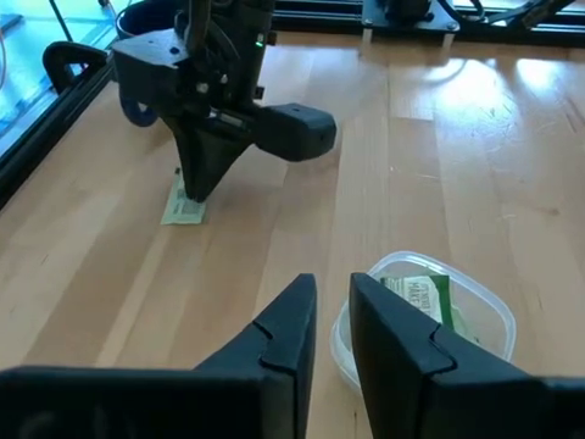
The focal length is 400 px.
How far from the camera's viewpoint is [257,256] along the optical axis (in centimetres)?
30.8

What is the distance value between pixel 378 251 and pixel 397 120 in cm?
18.5

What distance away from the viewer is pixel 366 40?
1.829 ft

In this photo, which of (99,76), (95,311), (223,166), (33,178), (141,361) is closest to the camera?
(141,361)

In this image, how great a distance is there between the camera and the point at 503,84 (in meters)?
0.483

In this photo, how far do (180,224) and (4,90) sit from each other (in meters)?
2.594

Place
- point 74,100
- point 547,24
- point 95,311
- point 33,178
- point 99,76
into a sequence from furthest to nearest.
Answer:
point 547,24 > point 99,76 > point 74,100 > point 33,178 > point 95,311

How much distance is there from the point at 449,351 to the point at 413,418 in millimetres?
12

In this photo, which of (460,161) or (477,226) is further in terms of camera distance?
(460,161)

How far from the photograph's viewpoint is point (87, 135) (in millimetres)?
409

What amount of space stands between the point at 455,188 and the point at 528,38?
0.335m

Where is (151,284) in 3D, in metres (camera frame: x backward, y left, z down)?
(-0.289, 0.105, 0.048)

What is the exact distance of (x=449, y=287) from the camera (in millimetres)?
235

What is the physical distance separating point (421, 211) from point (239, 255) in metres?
0.160

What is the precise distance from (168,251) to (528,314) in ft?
0.884

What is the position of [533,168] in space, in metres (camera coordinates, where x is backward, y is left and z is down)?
(-0.380, -0.230, -0.048)

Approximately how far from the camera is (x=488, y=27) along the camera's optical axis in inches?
21.37

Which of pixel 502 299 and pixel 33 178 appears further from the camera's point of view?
pixel 33 178

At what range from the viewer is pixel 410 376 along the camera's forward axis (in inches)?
2.49

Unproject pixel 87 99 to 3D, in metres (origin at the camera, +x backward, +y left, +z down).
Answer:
(-0.447, 0.237, -0.138)

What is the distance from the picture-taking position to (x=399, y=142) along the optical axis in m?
0.406

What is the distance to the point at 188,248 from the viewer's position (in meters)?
0.312
